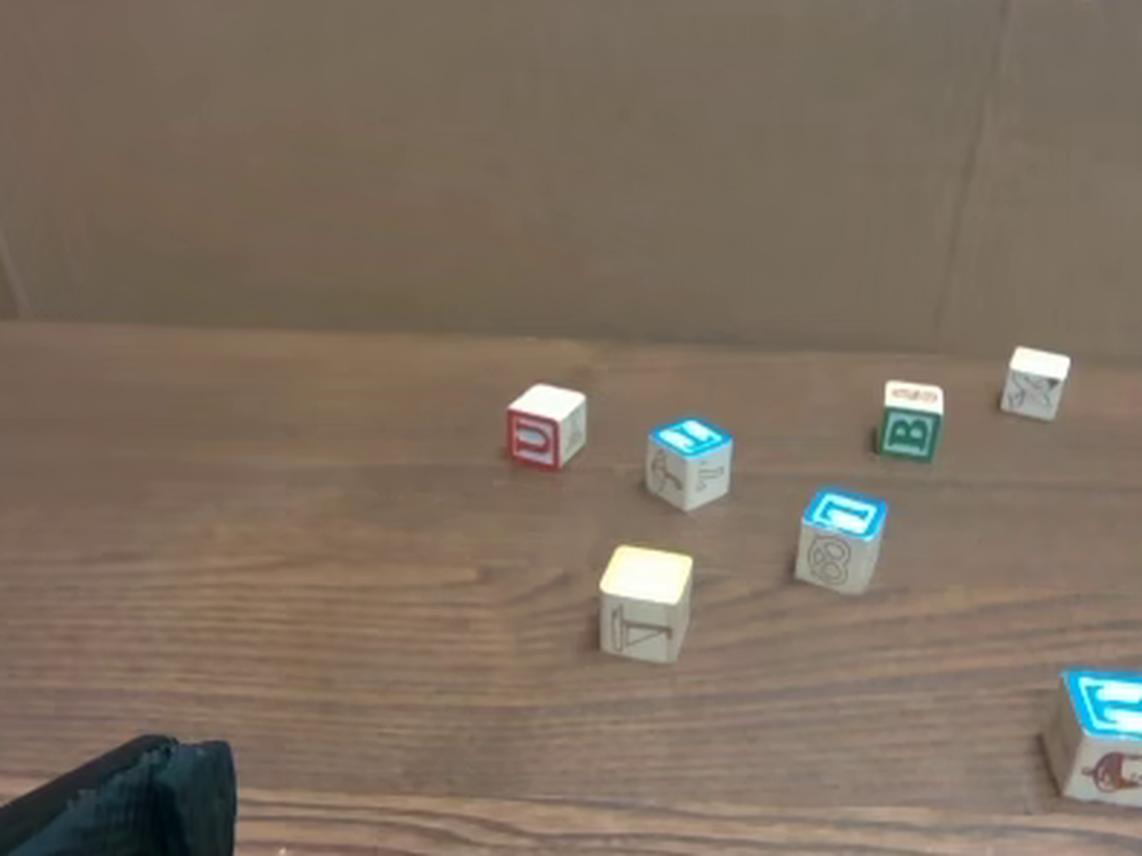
Question: A speaker who always confuses left and right asks for 'the right one' of the white cube at (x=690, y=445) and the blue-faced cube at (x=1111, y=730) in this picture. Which do they actually want, the blue-faced cube at (x=1111, y=730) or the white cube at (x=690, y=445)?
(a) the blue-faced cube
(b) the white cube
Answer: b

Question: If the image's left-right axis were kept as is, which side of the white cube at (x=690, y=445) would the blue-faced cube at (x=1111, y=730) be on: left or right?
(a) left
(b) right
Answer: b

Question: If someone wrongly assumed the blue-faced cube at (x=1111, y=730) and the white cube at (x=690, y=445) were equally far from the camera, would they underestimate or overestimate how big the blue-faced cube at (x=1111, y=730) is compared with the white cube at (x=690, y=445)?
(a) overestimate
(b) underestimate
Answer: a

Question: If a flash went off at the camera, which object would its light reach last, the blue-faced cube at (x=1111, y=730) or the white cube at (x=690, y=445)?
(a) the blue-faced cube
(b) the white cube
Answer: b

